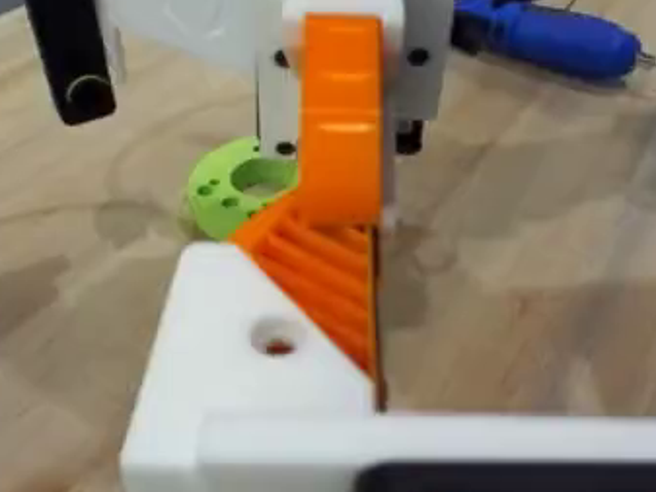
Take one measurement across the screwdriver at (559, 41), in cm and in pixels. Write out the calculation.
Real span ≈ 4.6 cm
Endpoints: (553, 69), (567, 10)
Apparent span = √((567 − 553)² + (69 − 10)²) = 61 px
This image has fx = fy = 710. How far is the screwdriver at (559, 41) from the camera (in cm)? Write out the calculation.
Distance from the camera = focal length × real span / apparent span = 710 × 4.6 / 61 = 53.5 cm
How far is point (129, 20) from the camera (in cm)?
29.6
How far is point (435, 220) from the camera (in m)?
0.427
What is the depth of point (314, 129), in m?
0.162
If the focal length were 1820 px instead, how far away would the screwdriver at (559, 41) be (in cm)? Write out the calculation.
Distance from the camera = focal length × real span / apparent span = 1820 × 4.6 / 61 = 137.2 cm
